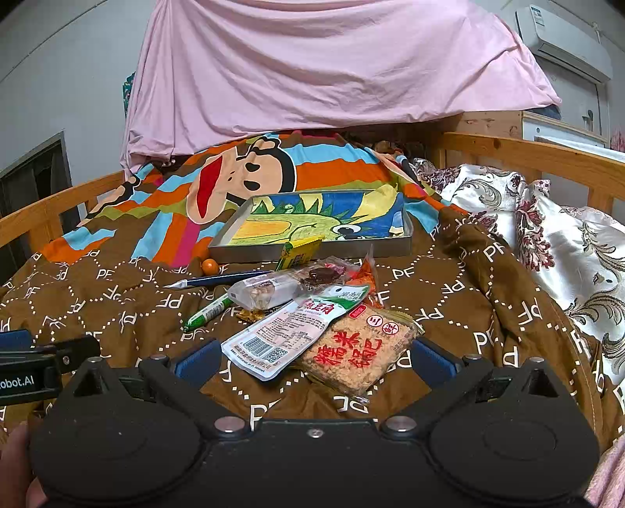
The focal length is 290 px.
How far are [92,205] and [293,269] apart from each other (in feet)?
2.368

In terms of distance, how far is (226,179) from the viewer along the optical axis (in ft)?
2.317

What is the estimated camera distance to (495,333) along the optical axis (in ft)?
0.747

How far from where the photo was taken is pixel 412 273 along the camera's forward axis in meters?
0.384

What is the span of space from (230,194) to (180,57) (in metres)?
0.756

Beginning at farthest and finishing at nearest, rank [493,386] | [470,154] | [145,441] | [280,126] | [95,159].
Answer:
1. [95,159]
2. [280,126]
3. [470,154]
4. [493,386]
5. [145,441]

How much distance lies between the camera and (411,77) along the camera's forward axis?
0.685m

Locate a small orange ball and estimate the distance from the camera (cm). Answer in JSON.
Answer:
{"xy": [209, 266], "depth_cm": 46.4}

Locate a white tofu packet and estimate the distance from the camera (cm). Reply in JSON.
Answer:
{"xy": [291, 326], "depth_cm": 29.8}

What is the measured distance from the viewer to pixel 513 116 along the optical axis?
474mm

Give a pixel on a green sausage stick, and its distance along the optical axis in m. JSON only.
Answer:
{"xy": [206, 312], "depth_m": 0.338}

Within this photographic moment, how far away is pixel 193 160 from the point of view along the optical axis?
81.7 centimetres

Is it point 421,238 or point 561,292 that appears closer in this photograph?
point 561,292

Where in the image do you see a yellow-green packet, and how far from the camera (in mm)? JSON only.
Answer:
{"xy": [298, 252], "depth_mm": 364}

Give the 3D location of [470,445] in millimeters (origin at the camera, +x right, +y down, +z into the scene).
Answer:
(30, 35, 44)

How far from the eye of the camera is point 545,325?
0.661 ft

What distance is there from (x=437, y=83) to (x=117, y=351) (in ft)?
3.107

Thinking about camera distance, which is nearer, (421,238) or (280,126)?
(421,238)

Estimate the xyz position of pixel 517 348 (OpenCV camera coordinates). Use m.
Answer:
(0.170, 0.067, 0.198)

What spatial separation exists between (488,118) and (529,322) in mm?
610

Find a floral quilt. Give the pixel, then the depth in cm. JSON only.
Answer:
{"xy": [566, 234], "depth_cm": 25.7}

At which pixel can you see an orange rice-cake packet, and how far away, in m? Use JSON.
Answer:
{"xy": [358, 345], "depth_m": 0.253}

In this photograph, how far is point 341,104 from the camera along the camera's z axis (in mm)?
779
